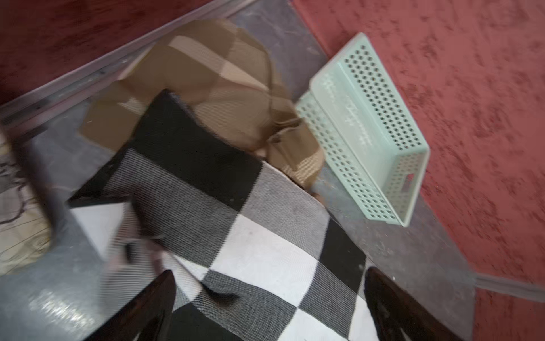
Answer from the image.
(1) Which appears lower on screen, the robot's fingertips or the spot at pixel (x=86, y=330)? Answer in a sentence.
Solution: The spot at pixel (x=86, y=330) is lower in the photo.
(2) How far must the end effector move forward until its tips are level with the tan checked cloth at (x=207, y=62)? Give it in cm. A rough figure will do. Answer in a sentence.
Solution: To be level with the tan checked cloth at (x=207, y=62), the gripper must still advance 31 cm.
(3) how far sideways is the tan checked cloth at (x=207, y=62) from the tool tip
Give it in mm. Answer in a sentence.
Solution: I need to move sideways to line up with the tan checked cloth at (x=207, y=62), and the move is 108 mm left.
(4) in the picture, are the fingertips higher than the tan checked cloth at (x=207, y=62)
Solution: No.
